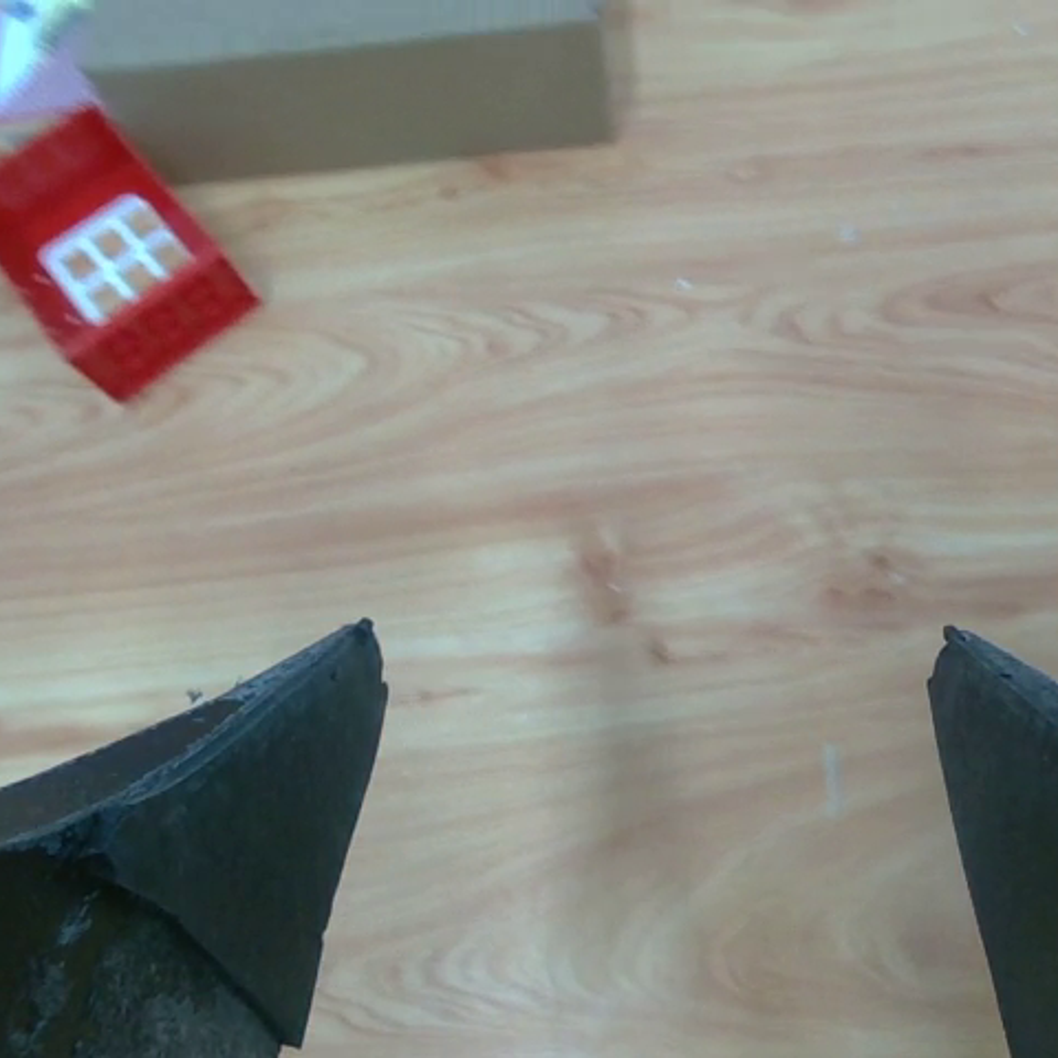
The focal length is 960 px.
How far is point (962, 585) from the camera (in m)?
0.31
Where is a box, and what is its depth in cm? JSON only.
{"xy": [270, 87], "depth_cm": 33.5}
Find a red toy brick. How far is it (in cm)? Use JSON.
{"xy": [69, 225], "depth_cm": 37.2}
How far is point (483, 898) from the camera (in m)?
0.28
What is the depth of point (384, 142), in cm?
36.6
